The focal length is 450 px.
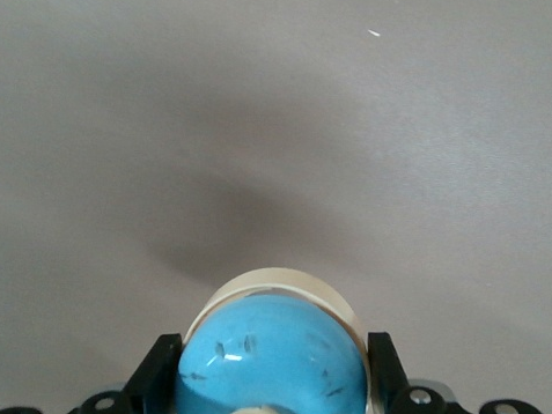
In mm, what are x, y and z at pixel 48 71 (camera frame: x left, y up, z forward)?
(135, 81, 270)

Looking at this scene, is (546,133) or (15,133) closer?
(546,133)

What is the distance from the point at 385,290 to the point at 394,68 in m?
0.131

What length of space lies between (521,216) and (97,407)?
0.237m

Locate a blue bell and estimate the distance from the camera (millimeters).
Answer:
[274, 372], 118 millimeters

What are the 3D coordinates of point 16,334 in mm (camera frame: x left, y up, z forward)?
(169, -83, 305)

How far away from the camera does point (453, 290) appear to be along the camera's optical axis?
0.873 ft

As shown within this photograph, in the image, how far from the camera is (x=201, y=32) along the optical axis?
0.837 feet

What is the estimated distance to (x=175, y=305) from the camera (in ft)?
0.946

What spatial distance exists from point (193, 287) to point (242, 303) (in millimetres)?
162

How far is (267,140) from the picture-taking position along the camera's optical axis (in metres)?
0.262

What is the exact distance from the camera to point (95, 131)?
273mm

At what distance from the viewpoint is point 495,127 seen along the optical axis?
0.245m

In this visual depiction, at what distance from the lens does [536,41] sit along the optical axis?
234mm

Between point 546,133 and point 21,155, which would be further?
point 21,155

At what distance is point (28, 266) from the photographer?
0.968 feet

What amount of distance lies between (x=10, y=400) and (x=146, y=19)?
0.266 meters
